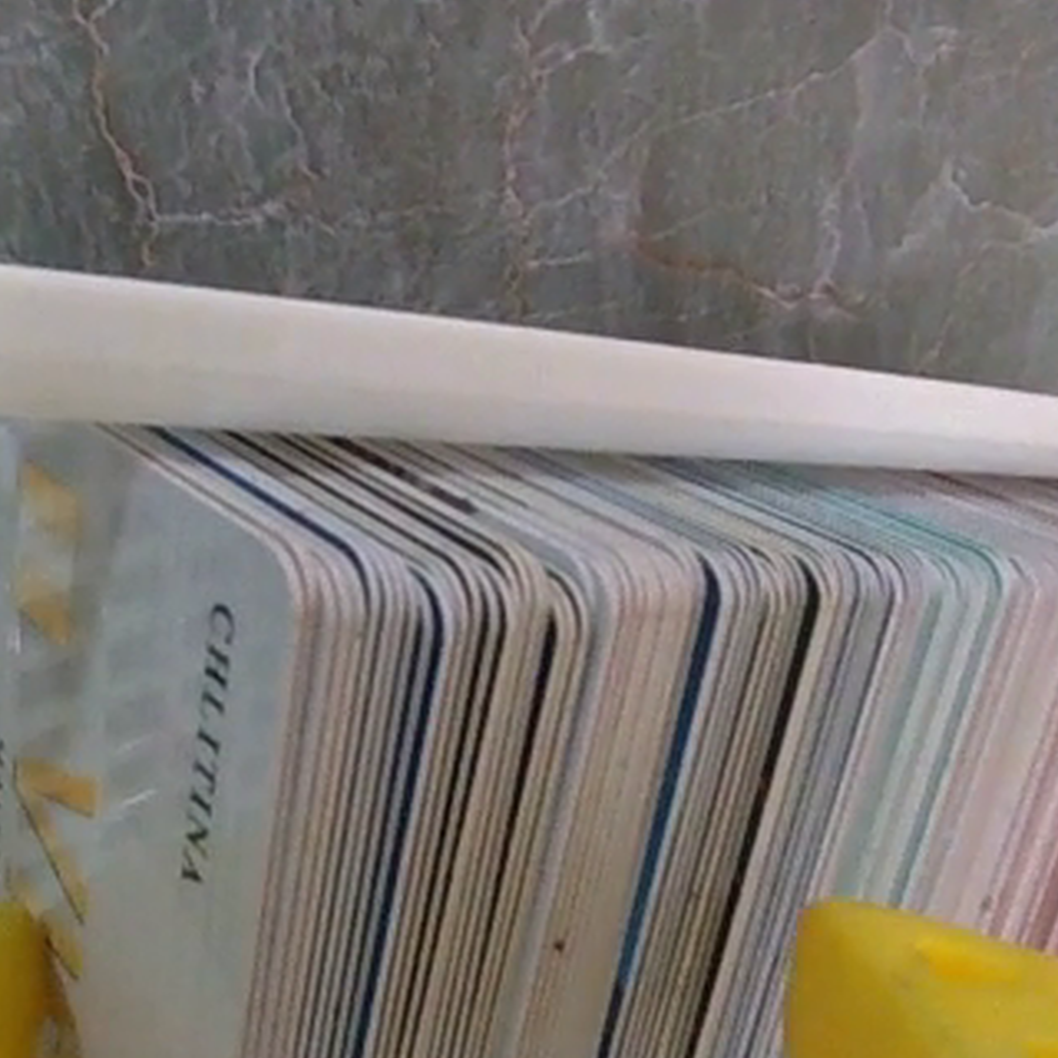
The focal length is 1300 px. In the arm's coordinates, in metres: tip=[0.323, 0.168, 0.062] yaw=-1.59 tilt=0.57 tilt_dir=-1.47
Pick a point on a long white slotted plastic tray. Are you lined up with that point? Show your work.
Long white slotted plastic tray: pixel (335, 338)
Going straight down, the gripper lands at: (418, 961)
Error right in the picture ≈ -0.003 m
Error up in the picture ≈ 0.046 m
Picture right, in the arm's axes = (cos(yaw), sin(yaw)) = (cos(-1.59), sin(-1.59)) = (-0.019, -1.000)
Picture up, in the arm's axes = (-sin(yaw), cos(yaw)) = (1.000, -0.019)
Move = error right * picture right + error up * picture up = -0.003 * (-0.019, -1.000) + 0.046 * (1.000, -0.019) = (0.046, 0.002) m
New position = tip + move = (0.323, 0.168) + (0.046, 0.002) = (0.369, 0.170) m
Distance to move = sqrt(0.046^2 + 0.002^2) = 0.046 m
Lined up (within 0.02 m)? 0.046 >= 0.02, so no
